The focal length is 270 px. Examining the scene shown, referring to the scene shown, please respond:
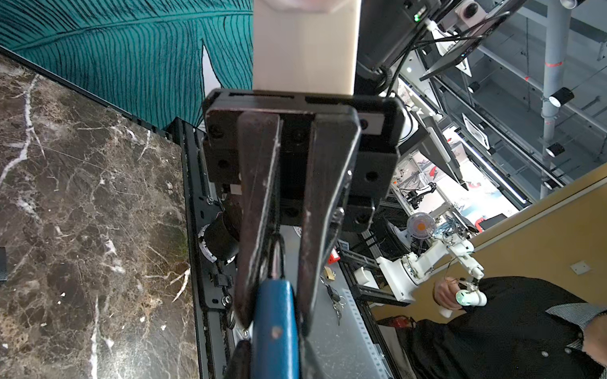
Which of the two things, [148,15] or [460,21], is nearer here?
[148,15]

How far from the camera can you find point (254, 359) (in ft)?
0.227

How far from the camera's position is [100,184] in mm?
339

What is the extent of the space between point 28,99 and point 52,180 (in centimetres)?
12.8

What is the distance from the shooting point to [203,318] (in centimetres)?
35.2

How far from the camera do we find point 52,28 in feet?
1.304

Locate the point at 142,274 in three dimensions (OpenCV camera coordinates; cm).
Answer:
(-20.3, 9.9, 31.4)

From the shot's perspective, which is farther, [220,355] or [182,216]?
[182,216]

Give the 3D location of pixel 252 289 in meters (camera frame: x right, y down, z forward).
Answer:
(-0.017, 0.031, 0.086)

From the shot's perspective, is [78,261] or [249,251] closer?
[249,251]

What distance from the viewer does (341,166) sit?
4.40 inches

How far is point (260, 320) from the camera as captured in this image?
0.247 feet

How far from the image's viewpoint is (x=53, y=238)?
259 millimetres

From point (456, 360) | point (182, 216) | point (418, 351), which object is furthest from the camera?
point (418, 351)

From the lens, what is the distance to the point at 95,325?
0.246 metres

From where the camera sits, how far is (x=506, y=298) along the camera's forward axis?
888 millimetres

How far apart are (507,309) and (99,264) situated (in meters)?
1.041

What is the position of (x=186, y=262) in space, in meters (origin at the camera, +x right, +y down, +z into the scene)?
(-0.175, 0.101, 0.380)

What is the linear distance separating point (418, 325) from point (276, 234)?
3.707 feet

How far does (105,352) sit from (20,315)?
7.8 cm

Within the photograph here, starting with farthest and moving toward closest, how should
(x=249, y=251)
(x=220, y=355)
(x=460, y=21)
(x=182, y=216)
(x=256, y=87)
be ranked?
(x=460, y=21)
(x=182, y=216)
(x=220, y=355)
(x=256, y=87)
(x=249, y=251)

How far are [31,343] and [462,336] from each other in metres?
1.042

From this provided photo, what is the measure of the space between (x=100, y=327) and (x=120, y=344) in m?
0.026
